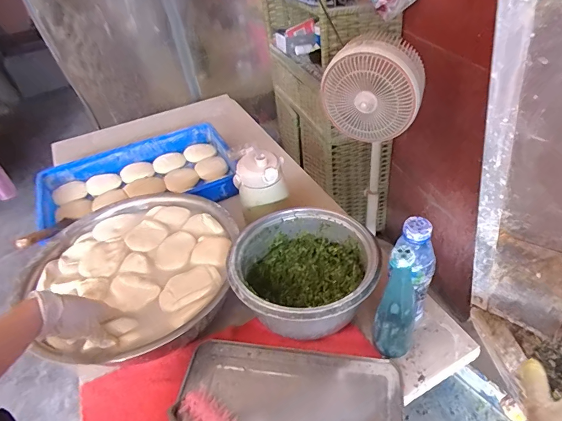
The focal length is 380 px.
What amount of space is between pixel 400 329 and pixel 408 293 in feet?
0.20

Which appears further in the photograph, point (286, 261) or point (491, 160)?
point (286, 261)

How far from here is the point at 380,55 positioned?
905mm

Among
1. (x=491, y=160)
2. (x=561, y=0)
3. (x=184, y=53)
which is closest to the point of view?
(x=561, y=0)

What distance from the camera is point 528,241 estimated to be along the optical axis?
41.9cm

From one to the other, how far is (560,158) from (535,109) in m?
0.06

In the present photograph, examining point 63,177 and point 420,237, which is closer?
point 420,237

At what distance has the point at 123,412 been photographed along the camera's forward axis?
0.62 m

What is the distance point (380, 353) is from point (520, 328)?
8.47 inches

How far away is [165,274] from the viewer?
2.303 feet

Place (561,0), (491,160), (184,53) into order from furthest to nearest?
(184,53)
(491,160)
(561,0)

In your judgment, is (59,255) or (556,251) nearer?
(556,251)

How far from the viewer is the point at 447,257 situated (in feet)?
4.68

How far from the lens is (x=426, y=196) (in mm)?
1431

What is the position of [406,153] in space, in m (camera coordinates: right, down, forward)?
(0.495, -0.221, 1.483)

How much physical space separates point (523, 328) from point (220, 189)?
71.0 cm

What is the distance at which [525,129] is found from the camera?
1.103ft

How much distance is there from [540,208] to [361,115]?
65.8 centimetres

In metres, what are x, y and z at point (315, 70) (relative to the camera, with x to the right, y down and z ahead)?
(0.134, -0.525, 1.469)

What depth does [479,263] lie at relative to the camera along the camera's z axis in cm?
50.0

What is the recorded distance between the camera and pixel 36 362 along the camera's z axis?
1.64 metres

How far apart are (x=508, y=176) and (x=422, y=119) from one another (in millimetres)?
1040

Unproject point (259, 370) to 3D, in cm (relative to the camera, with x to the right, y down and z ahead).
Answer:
(-3.4, 26.7, 63.2)
